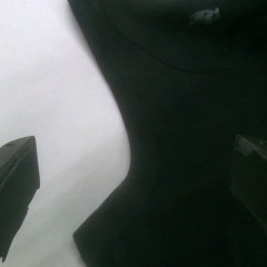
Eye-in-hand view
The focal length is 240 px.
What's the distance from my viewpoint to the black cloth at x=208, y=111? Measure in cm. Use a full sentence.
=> The z-distance from the camera to the black cloth at x=208, y=111 is 20.1 centimetres.
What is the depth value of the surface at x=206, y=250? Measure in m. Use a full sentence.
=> The surface at x=206, y=250 sits 0.154 metres from the camera.
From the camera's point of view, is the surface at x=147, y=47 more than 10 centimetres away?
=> Yes
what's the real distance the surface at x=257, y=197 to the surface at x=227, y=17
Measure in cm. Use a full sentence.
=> The surface at x=227, y=17 lies at a distance from the surface at x=257, y=197 of about 20.6 centimetres.
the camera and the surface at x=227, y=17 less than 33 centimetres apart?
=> Yes
